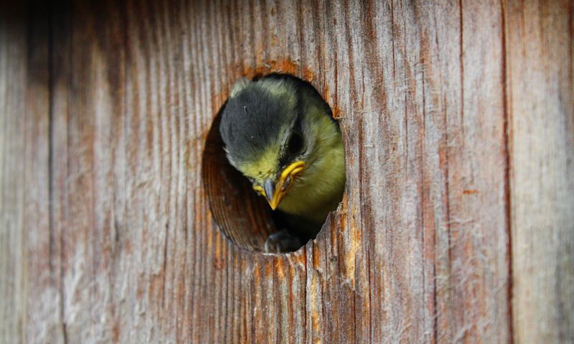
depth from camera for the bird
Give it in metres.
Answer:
0.160
